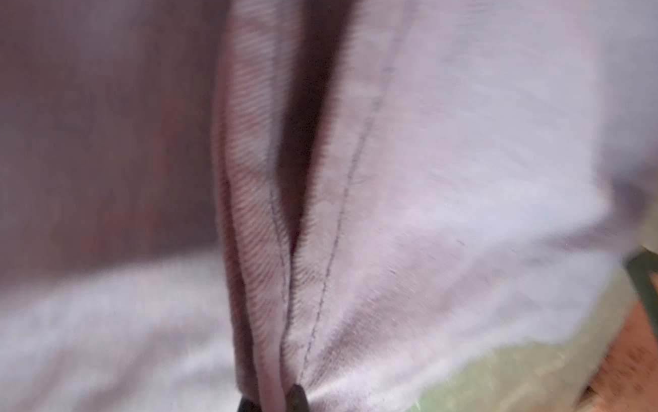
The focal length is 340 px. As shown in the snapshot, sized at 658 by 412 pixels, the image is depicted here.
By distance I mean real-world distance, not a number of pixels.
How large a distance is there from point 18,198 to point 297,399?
8.5 cm

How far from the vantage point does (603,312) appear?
0.423 metres

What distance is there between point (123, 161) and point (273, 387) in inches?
2.78

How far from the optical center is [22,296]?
7.9 centimetres

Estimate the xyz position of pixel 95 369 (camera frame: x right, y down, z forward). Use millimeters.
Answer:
(-74, 49, 96)

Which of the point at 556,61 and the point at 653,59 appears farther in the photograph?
the point at 653,59

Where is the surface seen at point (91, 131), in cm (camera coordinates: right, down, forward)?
(-6.1, -1.8, 7.8)

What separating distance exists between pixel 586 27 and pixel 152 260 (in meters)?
0.188

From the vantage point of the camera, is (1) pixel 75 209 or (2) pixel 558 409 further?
(2) pixel 558 409

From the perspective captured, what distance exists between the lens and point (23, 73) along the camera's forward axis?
0.067m

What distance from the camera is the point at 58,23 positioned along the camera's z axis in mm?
68

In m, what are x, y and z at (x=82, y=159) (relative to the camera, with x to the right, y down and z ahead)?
(-0.064, -0.011, 0.079)

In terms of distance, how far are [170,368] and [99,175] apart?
70 mm

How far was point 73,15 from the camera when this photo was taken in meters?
0.069

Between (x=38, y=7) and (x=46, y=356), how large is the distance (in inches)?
3.43

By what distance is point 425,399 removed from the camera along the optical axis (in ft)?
0.874

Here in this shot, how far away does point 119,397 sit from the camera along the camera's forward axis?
102 millimetres

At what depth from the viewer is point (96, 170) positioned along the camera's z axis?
81 mm

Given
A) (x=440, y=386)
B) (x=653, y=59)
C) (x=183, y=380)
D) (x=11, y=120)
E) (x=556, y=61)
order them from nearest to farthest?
(x=11, y=120), (x=183, y=380), (x=556, y=61), (x=653, y=59), (x=440, y=386)

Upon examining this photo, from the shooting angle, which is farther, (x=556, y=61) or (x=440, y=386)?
(x=440, y=386)

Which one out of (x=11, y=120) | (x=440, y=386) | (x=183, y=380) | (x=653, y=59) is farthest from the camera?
(x=440, y=386)

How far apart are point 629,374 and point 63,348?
689mm

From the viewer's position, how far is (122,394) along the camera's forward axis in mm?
103
